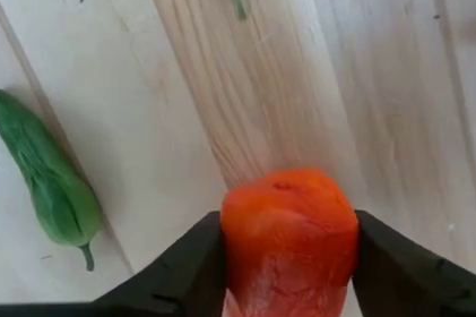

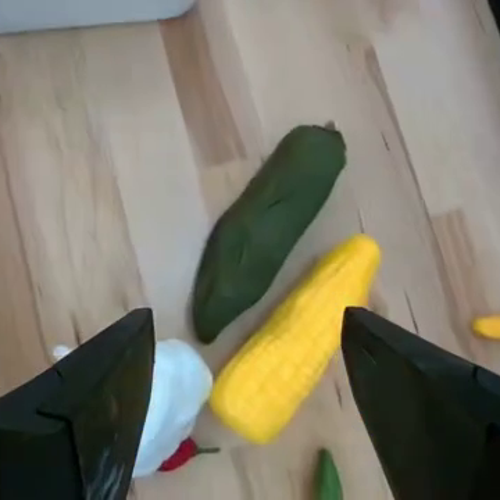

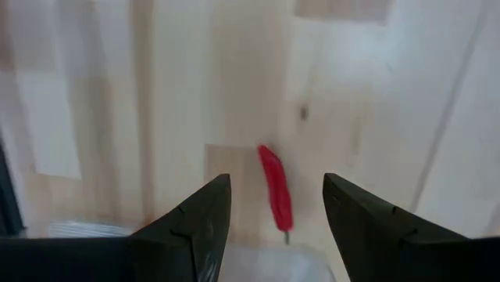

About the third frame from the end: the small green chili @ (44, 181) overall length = 2.5in.
